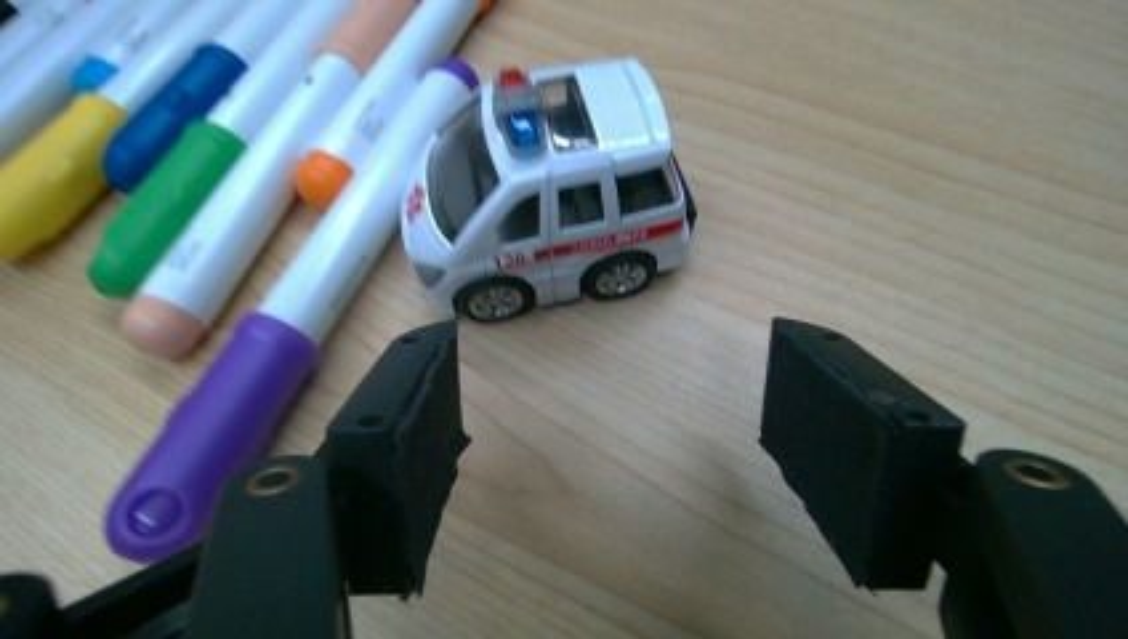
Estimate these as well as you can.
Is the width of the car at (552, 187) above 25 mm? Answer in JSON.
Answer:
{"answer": true}
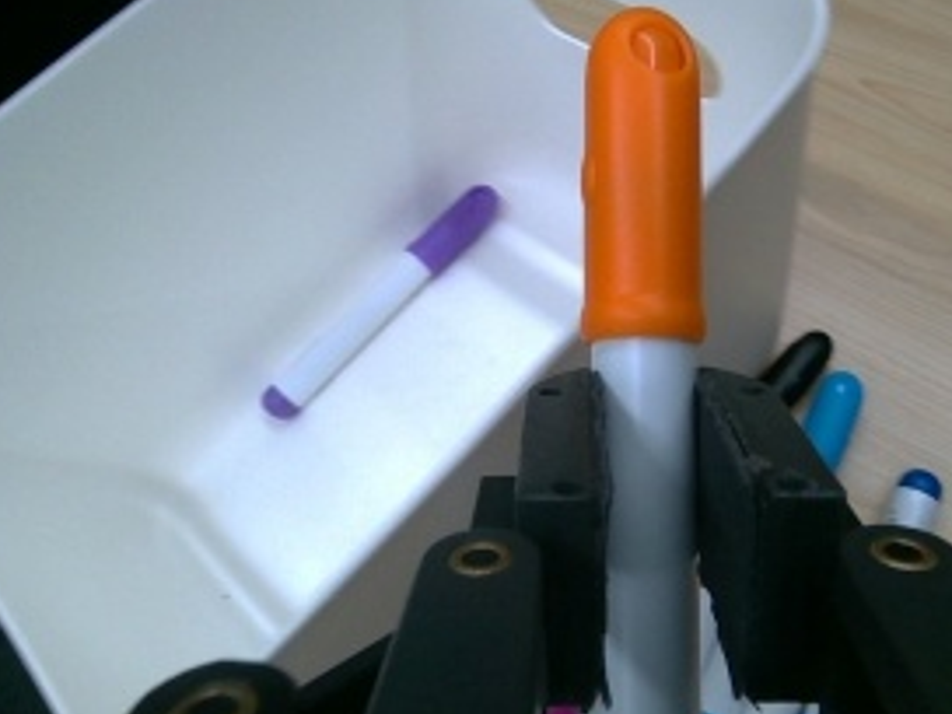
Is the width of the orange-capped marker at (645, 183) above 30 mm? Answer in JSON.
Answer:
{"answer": false}
